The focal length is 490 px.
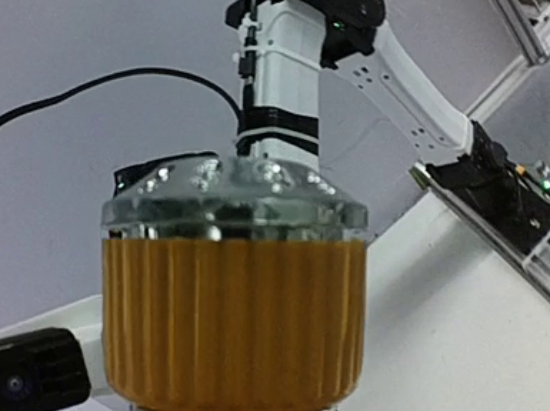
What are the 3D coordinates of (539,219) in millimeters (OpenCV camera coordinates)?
(331, 24, 550)

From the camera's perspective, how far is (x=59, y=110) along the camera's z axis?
24.44 inches

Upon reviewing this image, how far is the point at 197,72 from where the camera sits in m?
0.64

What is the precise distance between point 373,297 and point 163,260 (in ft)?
2.20

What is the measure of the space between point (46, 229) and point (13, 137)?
0.514ft

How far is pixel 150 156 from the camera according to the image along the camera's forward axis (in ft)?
2.25

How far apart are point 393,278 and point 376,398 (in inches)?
7.26

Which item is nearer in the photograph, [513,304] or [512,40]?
[513,304]

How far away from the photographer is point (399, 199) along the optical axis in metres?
0.80

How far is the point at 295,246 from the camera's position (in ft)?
0.19

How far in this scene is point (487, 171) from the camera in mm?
552

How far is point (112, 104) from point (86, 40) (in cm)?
9.7

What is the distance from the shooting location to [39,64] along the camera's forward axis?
1.916 feet

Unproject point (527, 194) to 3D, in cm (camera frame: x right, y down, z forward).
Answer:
(32.9, -0.7, 57.7)

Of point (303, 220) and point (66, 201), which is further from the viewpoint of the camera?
point (66, 201)

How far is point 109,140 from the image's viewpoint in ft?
2.16

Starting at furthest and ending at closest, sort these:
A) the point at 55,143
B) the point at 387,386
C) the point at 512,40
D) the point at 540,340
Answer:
the point at 512,40 > the point at 55,143 > the point at 387,386 > the point at 540,340

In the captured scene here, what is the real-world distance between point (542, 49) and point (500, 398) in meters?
0.57

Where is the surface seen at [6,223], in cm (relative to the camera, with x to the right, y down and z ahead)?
(-41.8, 3.6, 68.1)

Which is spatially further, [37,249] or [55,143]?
[37,249]

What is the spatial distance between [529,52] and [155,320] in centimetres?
85.1

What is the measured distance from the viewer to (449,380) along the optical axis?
1.732 feet

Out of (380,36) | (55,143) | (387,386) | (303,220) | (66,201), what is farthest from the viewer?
(66,201)
